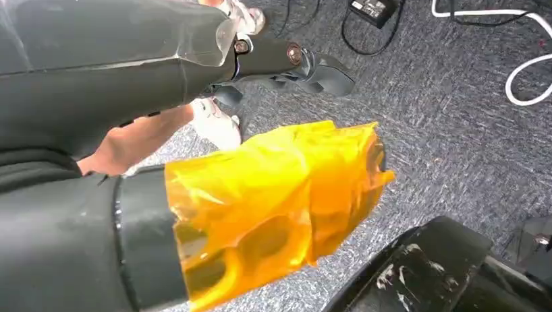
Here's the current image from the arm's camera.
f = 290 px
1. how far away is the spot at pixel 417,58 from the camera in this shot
75.5 centimetres
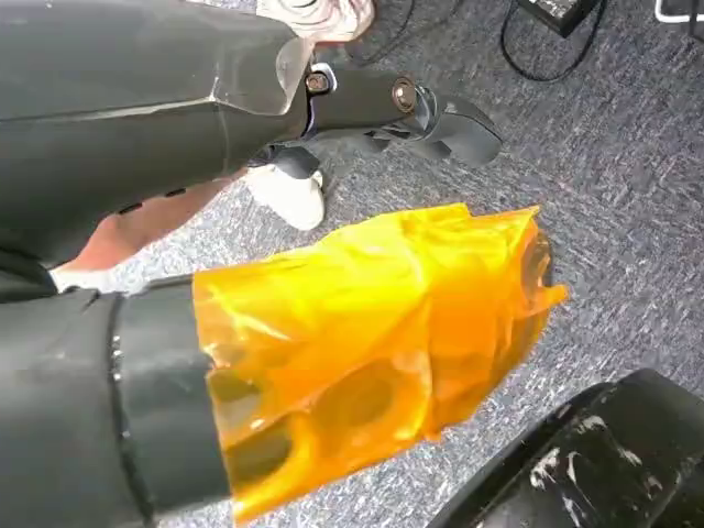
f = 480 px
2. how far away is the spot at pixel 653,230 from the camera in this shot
65.6 centimetres
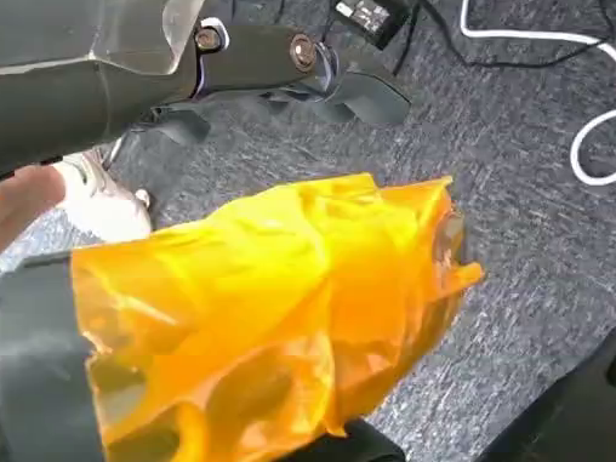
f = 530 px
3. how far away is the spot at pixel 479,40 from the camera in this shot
82.7 centimetres
